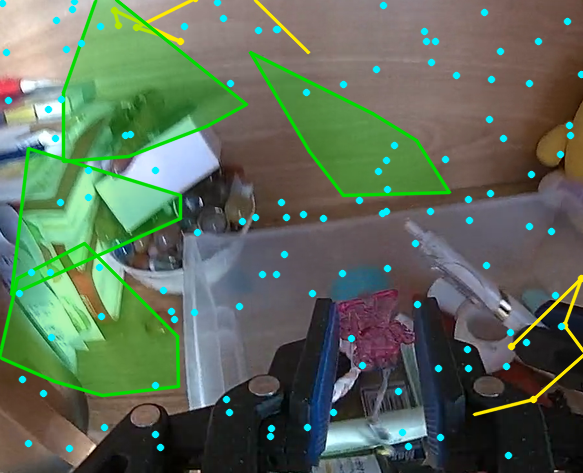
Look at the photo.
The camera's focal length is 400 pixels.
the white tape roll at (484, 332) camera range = 20 cm
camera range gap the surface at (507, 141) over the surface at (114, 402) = 12 cm
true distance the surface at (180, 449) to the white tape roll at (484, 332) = 18 cm
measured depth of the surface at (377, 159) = 32 cm
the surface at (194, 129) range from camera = 21 cm
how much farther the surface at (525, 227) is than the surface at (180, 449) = 17 cm
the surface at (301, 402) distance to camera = 8 cm
